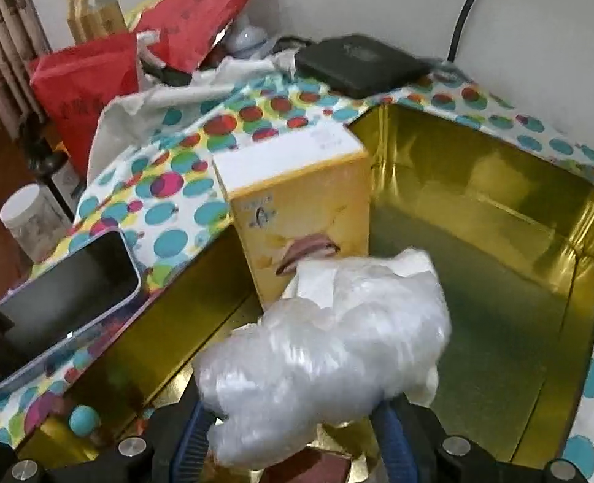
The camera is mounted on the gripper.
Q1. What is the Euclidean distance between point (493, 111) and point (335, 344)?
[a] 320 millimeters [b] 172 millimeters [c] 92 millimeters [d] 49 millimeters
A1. [a] 320 millimeters

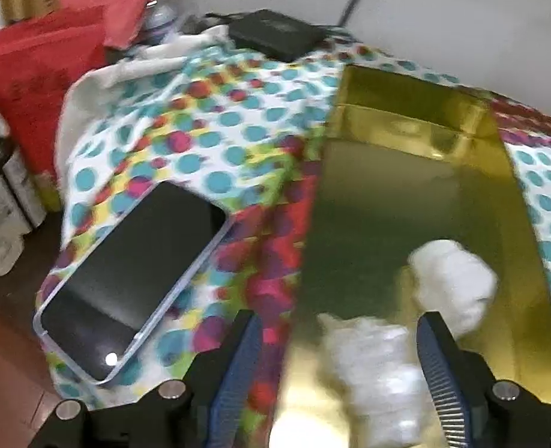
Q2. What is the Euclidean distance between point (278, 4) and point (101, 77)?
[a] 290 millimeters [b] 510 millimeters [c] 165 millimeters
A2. [a] 290 millimeters

